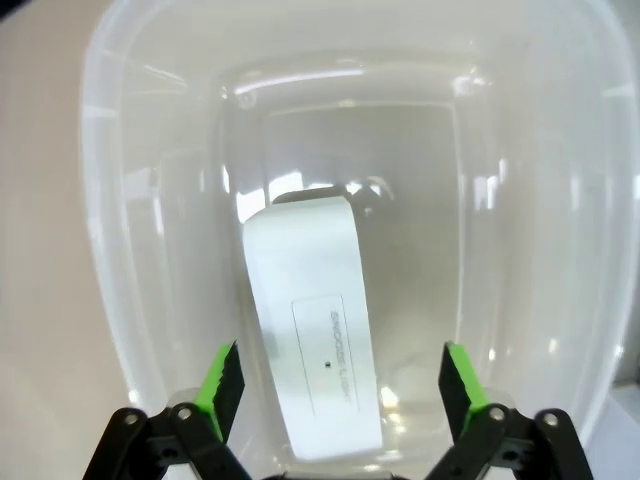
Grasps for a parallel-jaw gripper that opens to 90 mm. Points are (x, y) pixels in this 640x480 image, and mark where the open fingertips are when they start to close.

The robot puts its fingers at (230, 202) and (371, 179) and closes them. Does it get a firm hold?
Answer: No

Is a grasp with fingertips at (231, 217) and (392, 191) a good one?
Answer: No

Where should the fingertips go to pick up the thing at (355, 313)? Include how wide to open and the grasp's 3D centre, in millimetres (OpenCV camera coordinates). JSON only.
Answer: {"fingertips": [[259, 339], [390, 323]], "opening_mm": 69, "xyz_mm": [2, 44, 185]}

